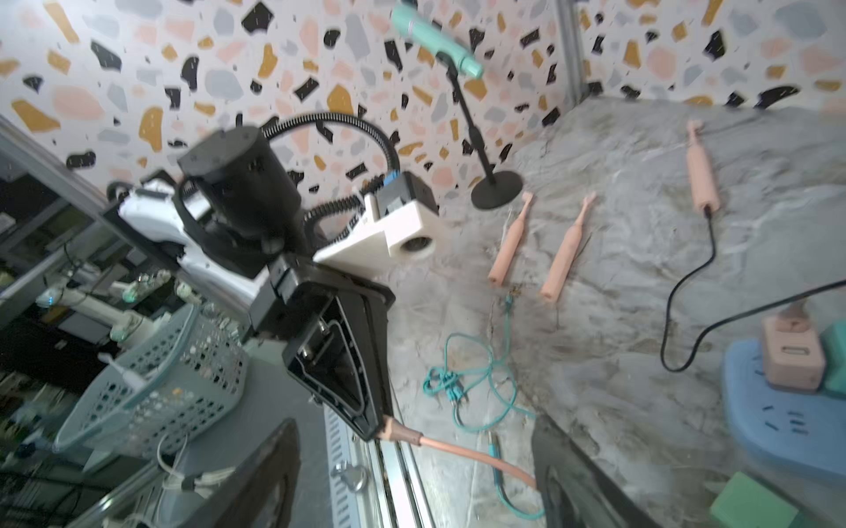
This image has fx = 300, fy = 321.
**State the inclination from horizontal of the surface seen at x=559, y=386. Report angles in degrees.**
0

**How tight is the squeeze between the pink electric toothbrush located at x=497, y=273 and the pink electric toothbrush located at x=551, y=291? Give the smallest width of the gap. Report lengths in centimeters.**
7.1

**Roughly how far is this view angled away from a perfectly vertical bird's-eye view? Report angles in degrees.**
53

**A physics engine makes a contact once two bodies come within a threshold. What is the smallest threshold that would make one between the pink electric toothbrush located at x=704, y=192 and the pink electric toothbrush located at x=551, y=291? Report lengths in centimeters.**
11.7

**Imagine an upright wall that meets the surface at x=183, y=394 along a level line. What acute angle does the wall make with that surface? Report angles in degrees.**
3

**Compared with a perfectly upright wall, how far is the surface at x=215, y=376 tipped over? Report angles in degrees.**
5

